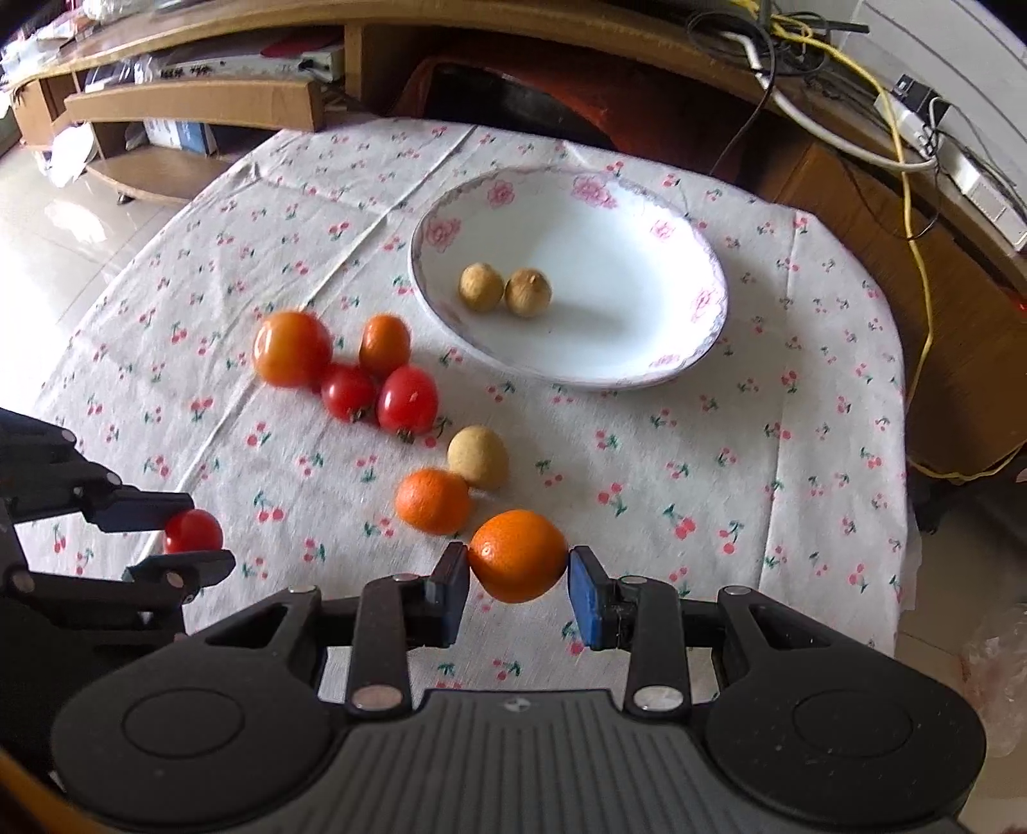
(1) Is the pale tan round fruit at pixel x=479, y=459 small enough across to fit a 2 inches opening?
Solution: yes
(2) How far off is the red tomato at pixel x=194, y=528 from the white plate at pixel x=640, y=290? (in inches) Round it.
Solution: 11 inches
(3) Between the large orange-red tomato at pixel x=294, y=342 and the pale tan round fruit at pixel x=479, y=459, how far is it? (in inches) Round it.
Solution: 4 inches
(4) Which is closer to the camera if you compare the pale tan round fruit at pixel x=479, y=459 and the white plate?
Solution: the pale tan round fruit
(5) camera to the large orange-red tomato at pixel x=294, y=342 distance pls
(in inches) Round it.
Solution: 8 inches
